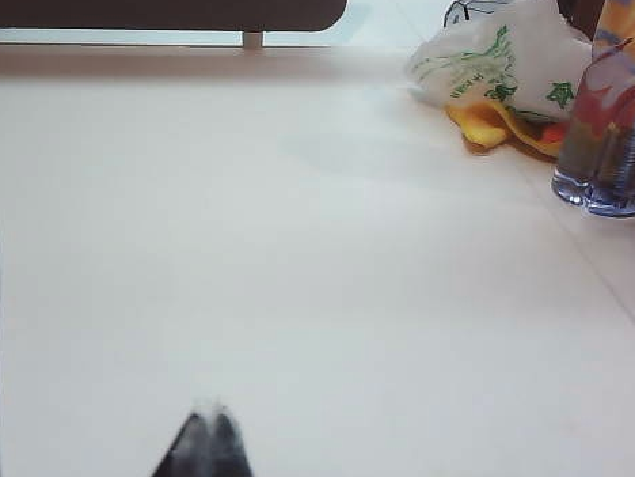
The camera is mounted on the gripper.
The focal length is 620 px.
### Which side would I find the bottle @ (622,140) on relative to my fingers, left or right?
Right, as far as I can tell.

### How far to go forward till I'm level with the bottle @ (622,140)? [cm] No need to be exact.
29 cm more.

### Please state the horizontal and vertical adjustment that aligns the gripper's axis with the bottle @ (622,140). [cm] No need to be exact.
It's 23 cm right and 10 cm down.

